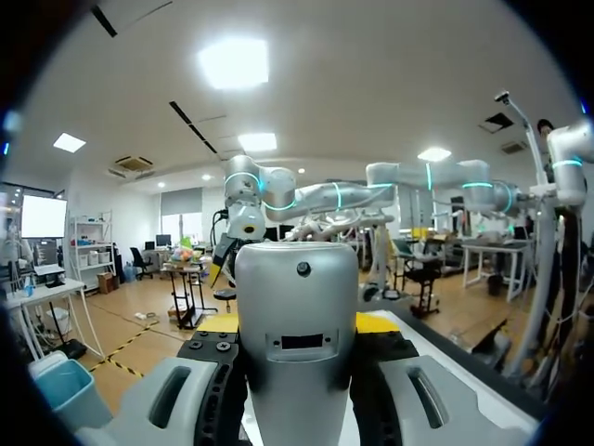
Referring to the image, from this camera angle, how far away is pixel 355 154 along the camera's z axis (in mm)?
3812

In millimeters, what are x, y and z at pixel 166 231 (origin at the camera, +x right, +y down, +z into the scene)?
(-3694, 53, 4473)

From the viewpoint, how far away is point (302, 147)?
11.355ft

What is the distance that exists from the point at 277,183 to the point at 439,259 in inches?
84.03

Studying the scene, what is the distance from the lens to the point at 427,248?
2489 mm

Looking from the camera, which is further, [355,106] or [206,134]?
[206,134]

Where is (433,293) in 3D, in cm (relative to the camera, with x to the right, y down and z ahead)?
(210.5, 100.6, 249.8)

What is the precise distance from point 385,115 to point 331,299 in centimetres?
298.1

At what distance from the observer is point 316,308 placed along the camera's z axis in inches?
2.59

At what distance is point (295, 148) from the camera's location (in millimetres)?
3513

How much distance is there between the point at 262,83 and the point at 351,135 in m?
1.841

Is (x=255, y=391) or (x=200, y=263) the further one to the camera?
(x=200, y=263)

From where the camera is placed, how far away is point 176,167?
3560mm

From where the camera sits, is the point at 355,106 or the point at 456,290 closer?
the point at 355,106

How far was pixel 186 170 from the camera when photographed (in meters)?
3.580

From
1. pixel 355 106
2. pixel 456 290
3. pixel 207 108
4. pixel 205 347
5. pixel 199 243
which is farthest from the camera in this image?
pixel 199 243

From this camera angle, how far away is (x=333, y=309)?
0.067 m

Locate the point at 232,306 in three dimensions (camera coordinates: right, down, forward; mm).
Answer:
(-1021, 1127, 2630)

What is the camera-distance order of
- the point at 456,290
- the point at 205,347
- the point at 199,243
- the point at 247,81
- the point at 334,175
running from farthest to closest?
the point at 334,175 → the point at 199,243 → the point at 456,290 → the point at 247,81 → the point at 205,347

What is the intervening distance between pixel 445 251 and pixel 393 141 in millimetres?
2775

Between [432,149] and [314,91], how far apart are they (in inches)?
113.68

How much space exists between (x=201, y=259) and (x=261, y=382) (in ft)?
8.080

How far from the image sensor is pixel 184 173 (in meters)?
3.706
